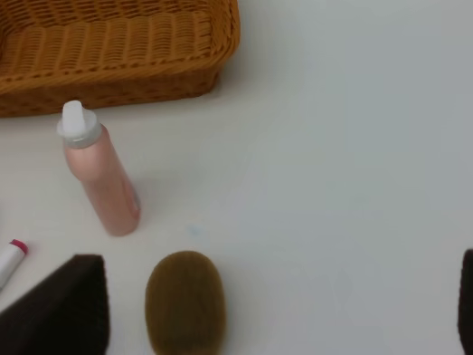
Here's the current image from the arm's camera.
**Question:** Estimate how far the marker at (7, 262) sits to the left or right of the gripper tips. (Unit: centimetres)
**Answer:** 20.4 centimetres to the left

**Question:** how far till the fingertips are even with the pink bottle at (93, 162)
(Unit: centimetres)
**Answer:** 24.4 centimetres

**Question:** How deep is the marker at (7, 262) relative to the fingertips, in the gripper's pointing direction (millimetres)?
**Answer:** 261 millimetres

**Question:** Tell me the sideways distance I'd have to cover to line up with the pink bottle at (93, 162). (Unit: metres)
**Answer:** 0.122 metres to the left

